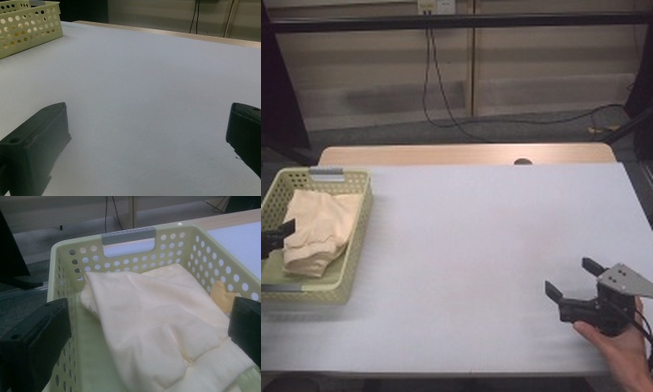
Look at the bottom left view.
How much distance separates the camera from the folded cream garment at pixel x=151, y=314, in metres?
About 0.213m from the camera.

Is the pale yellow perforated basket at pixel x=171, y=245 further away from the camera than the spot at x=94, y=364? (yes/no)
yes

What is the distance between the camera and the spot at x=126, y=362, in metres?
The depth is 0.154m.

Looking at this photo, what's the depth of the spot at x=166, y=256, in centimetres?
I'd say 28.9cm.

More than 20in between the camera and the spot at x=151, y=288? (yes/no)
no

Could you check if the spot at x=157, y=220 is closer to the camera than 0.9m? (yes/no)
no

